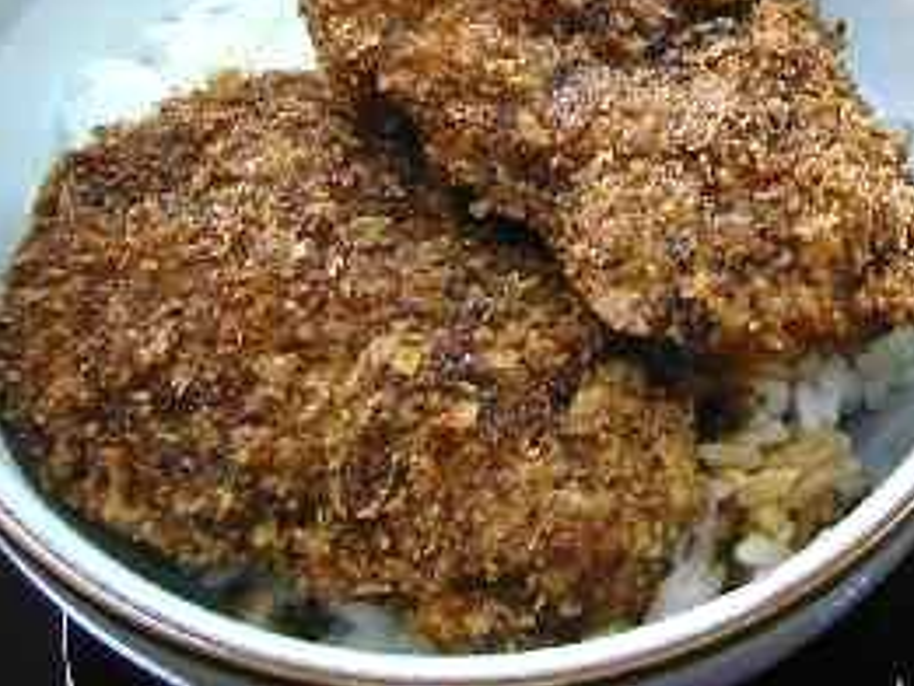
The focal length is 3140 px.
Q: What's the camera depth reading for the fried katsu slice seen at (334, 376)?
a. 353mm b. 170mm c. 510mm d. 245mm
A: a
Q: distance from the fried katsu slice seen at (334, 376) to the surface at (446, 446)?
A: 15mm
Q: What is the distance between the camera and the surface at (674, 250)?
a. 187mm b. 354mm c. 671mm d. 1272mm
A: b
